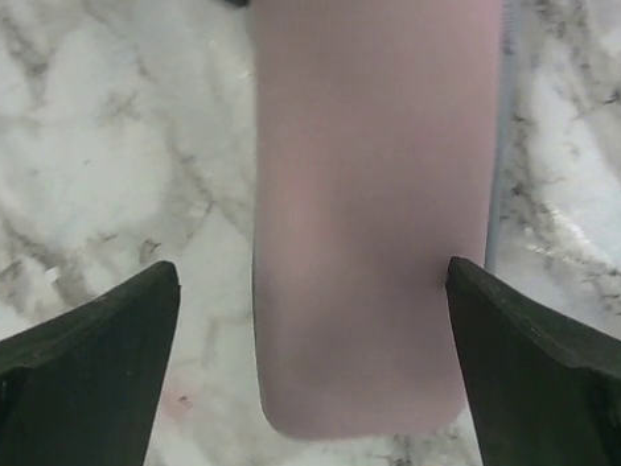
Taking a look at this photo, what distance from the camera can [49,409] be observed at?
0.084 meters

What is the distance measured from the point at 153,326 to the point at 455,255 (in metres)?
0.085

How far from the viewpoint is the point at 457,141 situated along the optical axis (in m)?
0.143

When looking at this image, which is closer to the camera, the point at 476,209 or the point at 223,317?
the point at 476,209

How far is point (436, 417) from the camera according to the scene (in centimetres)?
16.4

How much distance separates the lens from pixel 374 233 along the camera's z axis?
0.147 meters

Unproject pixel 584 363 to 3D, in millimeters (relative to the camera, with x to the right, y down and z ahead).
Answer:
(40, 19, 74)

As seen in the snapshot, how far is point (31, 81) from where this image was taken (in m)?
0.217

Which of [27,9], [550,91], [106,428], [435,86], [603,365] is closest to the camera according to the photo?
[603,365]

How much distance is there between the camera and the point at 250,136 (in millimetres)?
200

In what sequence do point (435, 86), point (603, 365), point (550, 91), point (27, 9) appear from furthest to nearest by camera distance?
1. point (27, 9)
2. point (550, 91)
3. point (435, 86)
4. point (603, 365)

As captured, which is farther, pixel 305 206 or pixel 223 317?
pixel 223 317

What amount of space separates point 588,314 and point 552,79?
3.36 inches

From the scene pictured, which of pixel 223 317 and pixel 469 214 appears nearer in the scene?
pixel 469 214

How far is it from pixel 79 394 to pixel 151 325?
0.115 feet

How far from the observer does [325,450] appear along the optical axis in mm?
227

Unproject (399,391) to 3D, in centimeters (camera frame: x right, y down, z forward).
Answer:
(2.7, 4.8, 16.0)

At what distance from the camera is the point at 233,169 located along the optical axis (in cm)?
20.5

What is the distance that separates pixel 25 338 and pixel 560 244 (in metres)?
0.165

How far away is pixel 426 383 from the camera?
0.160m

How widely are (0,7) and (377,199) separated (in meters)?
0.181

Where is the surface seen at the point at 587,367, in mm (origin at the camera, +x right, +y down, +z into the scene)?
(39, 19, 71)

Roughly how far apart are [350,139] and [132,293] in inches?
2.68
